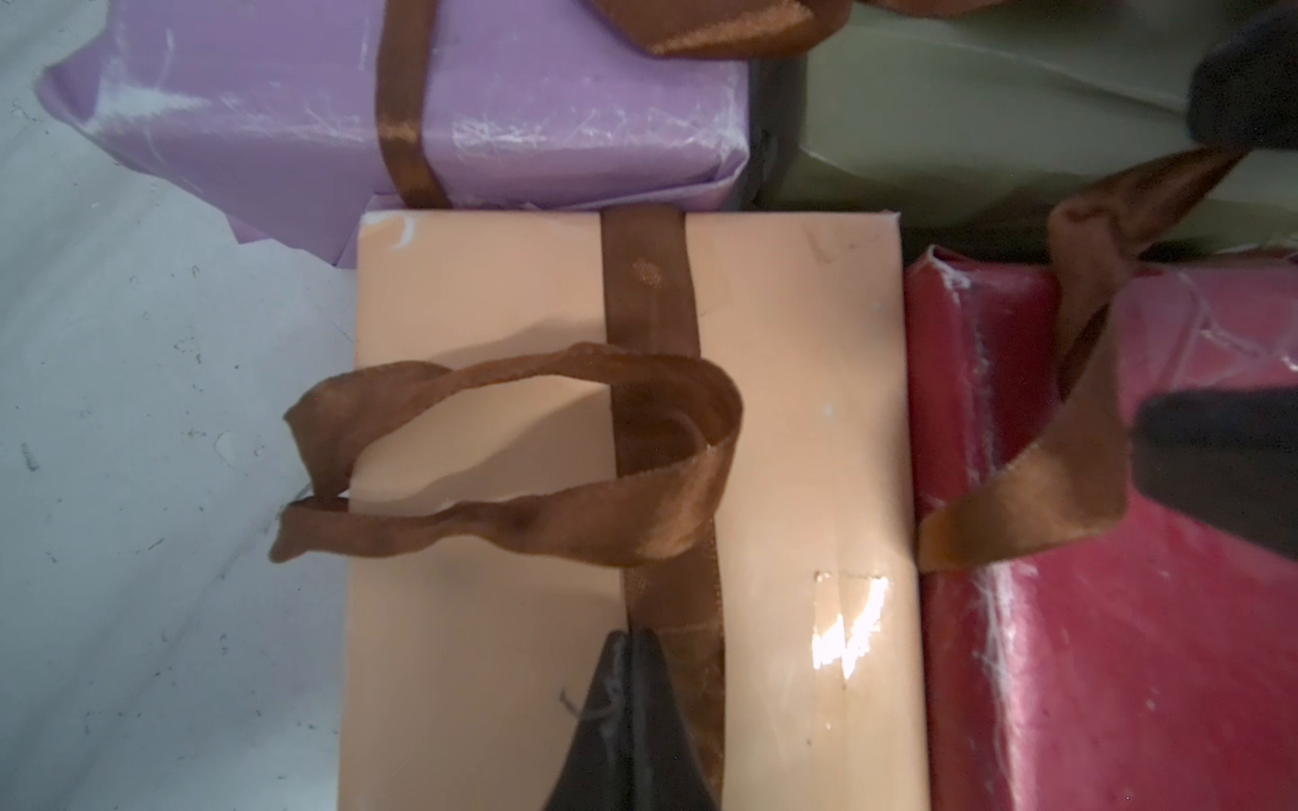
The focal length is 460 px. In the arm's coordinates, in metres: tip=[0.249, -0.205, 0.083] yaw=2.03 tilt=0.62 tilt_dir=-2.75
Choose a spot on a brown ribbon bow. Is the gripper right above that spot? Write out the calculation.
Brown ribbon bow: pixel (1056, 497)
Where the gripper would land: (639, 657)
Offset right in the image ≈ 0.075 m
Offset up in the image ≈ 0.031 m
Image right, in the arm's axes = (cos(yaw), sin(yaw)) = (cos(2.03), sin(2.03)) = (-0.443, 0.896)
Image up, in the arm's axes = (-sin(yaw), cos(yaw)) = (-0.896, -0.443)
Move = offset right × image right + offset up × image up = 0.075 × (-0.443, 0.896) + 0.031 × (-0.896, -0.443) = (-0.061, 0.053) m
Target = tip + move = (0.249, -0.205) + (-0.061, 0.053) = (0.188, -0.152) m
Length of the move = √((-0.061)² + 0.053²) = 0.081 m
Lined up (within 0.02 m)? 0.081 ≥ 0.02, so no
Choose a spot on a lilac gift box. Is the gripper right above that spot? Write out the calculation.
Lilac gift box: pixel (223, 94)
Where the gripper would land: (639, 657)
Offset right in the image ≈ -0.082 m
Offset up in the image ≈ 0.104 m
Image right, in the arm's axes = (cos(yaw), sin(yaw)) = (cos(2.03), sin(2.03)) = (-0.443, 0.896)
Image up, in the arm's axes = (-sin(yaw), cos(yaw)) = (-0.896, -0.443)
Move = offset right × image right + offset up × image up = -0.082 × (-0.443, 0.896) + 0.104 × (-0.896, -0.443) = (-0.057, -0.120) m
Target = tip + move = (0.249, -0.205) + (-0.057, -0.120) = (0.192, -0.325) m
Length of the move = √((-0.057)² + (-0.120)²) = 0.133 m
Lined up (within 0.02 m)? 0.133 ≥ 0.02, so no
